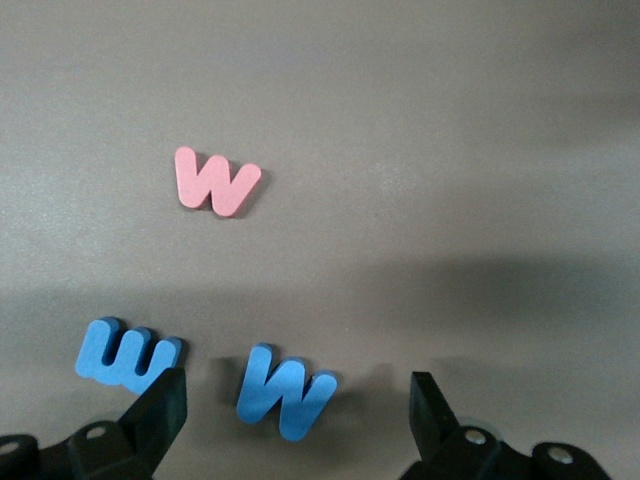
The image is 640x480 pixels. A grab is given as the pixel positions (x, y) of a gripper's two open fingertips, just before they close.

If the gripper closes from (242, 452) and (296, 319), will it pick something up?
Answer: Yes

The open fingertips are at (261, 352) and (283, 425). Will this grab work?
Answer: No

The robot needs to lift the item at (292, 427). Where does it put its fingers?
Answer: [[218, 364], [346, 417]]

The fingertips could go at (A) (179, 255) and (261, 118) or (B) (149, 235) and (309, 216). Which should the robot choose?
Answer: A

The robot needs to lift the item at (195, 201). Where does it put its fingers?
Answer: [[204, 237], [230, 134]]

